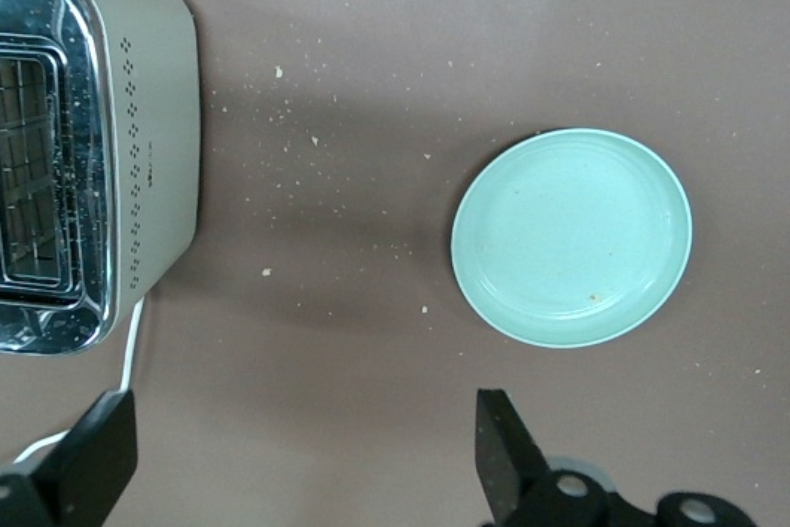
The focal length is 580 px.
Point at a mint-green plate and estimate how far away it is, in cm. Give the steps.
Pixel: (572, 235)
Opposite edges: (453, 238), (691, 238)
Size in pixels = 691 - 453 = 238 px
True size ≈ 19.8 cm
Depth = focal length × true size / size in pixels = 580 × 19.8 / 238 = 48.3 cm
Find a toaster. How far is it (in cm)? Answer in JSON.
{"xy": [69, 58], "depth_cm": 31.6}
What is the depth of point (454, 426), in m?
0.57
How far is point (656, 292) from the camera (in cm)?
50.0
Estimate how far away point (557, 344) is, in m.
0.52
